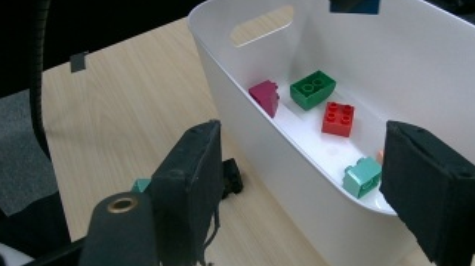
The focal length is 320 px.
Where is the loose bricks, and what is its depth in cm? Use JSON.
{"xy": [335, 118], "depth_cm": 35.8}
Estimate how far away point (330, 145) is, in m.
0.359
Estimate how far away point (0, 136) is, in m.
1.239
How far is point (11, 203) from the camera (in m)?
1.046
